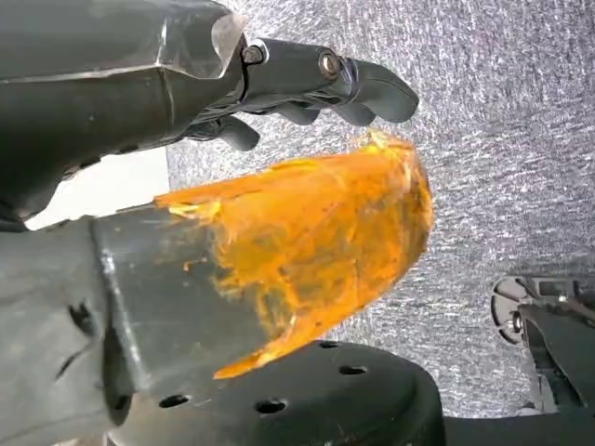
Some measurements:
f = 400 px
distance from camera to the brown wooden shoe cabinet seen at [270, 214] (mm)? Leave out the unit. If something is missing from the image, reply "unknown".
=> unknown
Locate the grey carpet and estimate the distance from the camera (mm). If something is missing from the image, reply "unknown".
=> [557, 139], 465 millimeters
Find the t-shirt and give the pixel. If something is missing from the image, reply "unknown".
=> unknown
